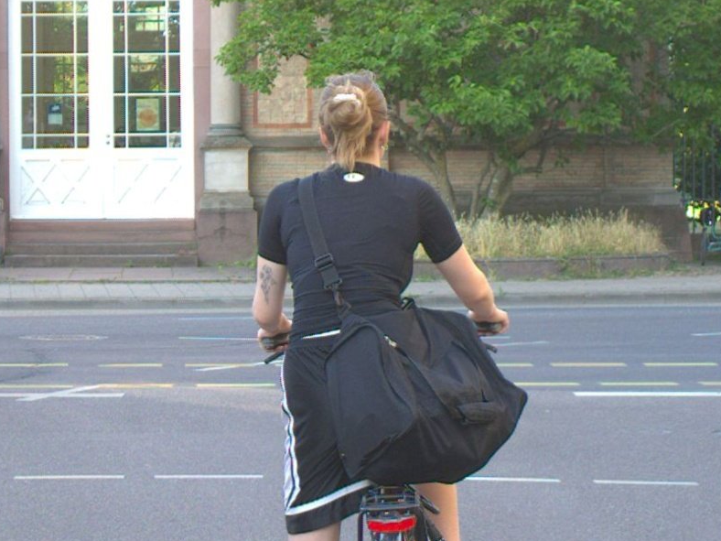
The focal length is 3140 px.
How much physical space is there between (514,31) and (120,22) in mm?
7545

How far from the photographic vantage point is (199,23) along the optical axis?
45066mm

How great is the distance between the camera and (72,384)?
21.9 m

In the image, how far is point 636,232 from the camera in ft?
138

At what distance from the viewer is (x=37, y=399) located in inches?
822

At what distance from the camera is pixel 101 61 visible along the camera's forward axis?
45.0 meters

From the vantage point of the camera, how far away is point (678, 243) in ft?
141

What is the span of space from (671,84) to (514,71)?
16.7 feet

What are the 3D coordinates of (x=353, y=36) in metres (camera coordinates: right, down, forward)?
(-0.10, -3.32, 44.71)

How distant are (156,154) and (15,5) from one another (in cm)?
296

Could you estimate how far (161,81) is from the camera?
148 feet

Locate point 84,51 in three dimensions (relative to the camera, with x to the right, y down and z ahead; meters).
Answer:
(-3.97, -3.13, 44.94)

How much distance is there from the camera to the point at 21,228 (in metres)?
43.7

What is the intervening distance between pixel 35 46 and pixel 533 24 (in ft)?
25.0

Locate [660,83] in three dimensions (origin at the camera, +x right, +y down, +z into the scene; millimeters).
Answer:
(4249, -2640, 44947)

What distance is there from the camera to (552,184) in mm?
45015
